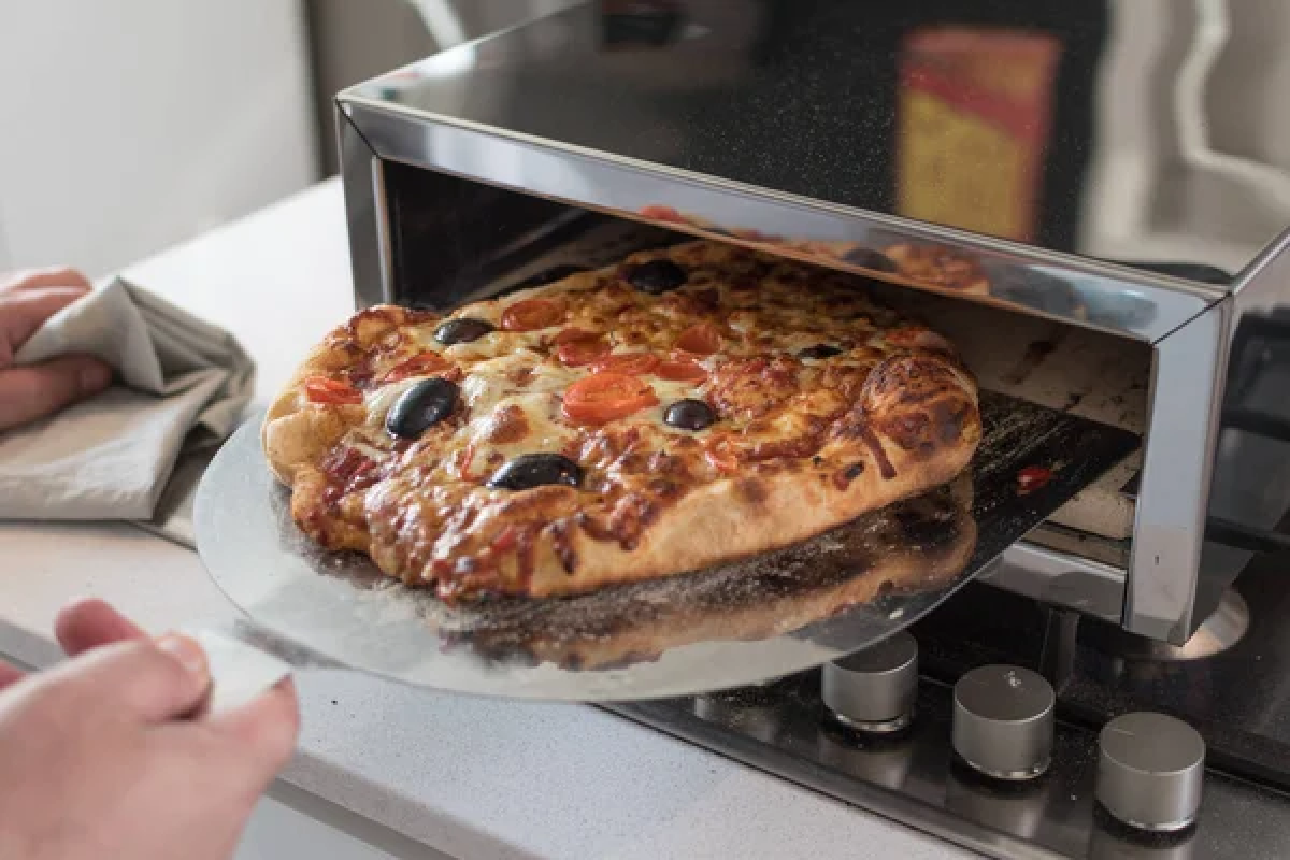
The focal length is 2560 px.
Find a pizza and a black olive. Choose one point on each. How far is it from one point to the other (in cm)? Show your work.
Pizza: pixel (618, 422), depth ≈ 90.2 cm
Black olive: pixel (536, 471), depth ≈ 86.4 cm
Offset in the image plane ≈ 3.2 cm
Depth offset = 90.2 − 86.4 = 3.8 cm
Distance = √(offset in the image plane² + depth offset²) = √(3.2² + 3.8²) = 5.0 cm
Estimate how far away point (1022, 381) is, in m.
0.976
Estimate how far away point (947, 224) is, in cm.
86.1
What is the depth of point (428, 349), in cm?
96.6
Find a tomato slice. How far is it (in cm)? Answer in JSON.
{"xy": [607, 398], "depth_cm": 91.3}
